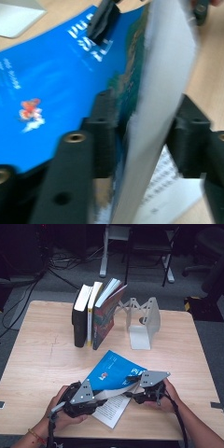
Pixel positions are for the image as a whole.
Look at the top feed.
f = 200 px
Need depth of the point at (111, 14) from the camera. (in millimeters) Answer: 192
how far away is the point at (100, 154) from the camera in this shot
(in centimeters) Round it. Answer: 9
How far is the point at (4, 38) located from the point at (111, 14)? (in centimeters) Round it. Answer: 21
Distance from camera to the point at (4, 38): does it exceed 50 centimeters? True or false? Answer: false
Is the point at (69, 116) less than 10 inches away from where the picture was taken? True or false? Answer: true
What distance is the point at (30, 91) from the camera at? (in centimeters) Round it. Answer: 20
